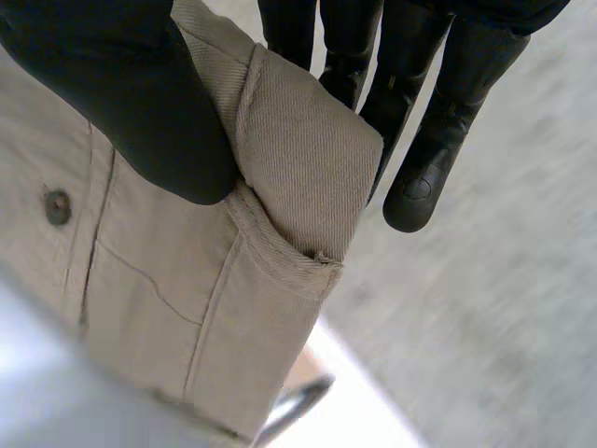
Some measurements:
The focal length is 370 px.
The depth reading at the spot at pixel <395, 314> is 50.8 centimetres.
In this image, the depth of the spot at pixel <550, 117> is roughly 46.3 centimetres.
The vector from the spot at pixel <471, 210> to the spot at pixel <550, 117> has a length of 15.1 centimetres.
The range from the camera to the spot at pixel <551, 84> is 46.6 centimetres.
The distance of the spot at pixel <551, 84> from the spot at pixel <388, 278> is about 32.7 centimetres.
